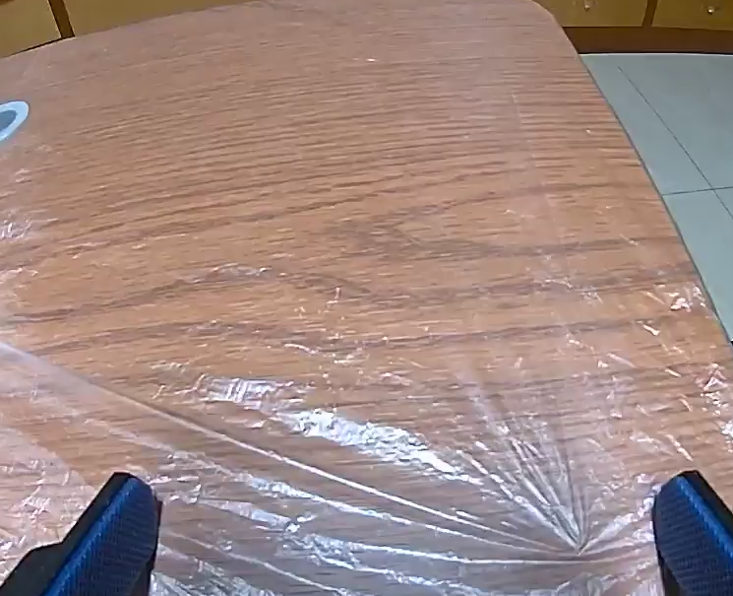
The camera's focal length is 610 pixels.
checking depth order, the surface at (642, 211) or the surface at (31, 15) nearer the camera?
The surface at (642, 211).
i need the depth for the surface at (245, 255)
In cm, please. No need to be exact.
15 centimetres.
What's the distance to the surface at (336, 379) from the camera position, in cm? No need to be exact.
13 centimetres.
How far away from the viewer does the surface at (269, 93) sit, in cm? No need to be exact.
20 centimetres.
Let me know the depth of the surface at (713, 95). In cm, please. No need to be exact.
151 centimetres.
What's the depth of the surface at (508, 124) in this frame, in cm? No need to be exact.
18 centimetres.
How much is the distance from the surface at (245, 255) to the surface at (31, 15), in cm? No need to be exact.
155 centimetres.
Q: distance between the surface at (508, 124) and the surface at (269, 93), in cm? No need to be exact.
8 centimetres.
